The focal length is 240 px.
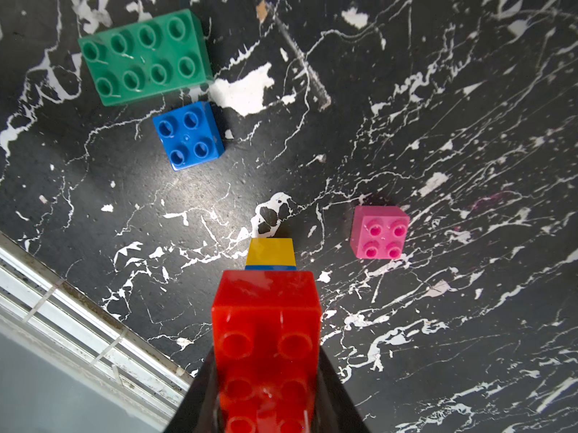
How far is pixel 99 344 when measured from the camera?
232mm

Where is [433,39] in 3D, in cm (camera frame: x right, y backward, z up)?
(8.3, -15.0, 9.6)

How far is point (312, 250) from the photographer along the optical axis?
0.202 m

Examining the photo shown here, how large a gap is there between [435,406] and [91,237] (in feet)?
1.290

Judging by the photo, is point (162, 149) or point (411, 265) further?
point (411, 265)

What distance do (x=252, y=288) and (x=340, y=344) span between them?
8.24 inches

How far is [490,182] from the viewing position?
0.611 feet

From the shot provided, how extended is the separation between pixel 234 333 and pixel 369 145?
14.8 cm

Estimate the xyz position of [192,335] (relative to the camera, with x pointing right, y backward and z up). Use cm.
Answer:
(-9.7, -23.3, -11.0)

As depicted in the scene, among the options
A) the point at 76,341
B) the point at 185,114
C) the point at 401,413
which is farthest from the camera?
the point at 401,413

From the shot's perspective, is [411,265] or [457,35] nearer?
[457,35]

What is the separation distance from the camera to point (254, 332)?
0.213 feet

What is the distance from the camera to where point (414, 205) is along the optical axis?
0.190m

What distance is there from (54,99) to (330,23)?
17.9 cm

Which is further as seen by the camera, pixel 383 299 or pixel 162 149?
pixel 383 299

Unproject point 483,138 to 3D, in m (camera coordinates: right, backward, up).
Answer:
(0.129, -0.174, 0.049)

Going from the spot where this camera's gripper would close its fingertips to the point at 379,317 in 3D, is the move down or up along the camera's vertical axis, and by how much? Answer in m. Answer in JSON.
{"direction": "down", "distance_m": 0.037}

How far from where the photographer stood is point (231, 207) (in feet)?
0.600

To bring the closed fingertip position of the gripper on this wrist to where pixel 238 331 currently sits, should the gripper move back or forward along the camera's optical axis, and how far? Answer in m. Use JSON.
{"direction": "back", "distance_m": 0.031}

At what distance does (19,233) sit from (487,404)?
494 mm

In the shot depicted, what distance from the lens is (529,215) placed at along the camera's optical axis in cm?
19.8

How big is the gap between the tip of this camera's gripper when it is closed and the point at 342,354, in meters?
0.186

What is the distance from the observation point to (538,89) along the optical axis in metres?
0.164

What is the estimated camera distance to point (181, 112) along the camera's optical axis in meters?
0.138

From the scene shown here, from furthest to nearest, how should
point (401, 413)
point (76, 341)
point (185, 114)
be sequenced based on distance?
point (401, 413) > point (76, 341) > point (185, 114)

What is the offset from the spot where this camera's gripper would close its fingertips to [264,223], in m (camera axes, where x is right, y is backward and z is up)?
(-0.013, -0.095, 0.047)

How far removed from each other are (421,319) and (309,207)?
152 millimetres
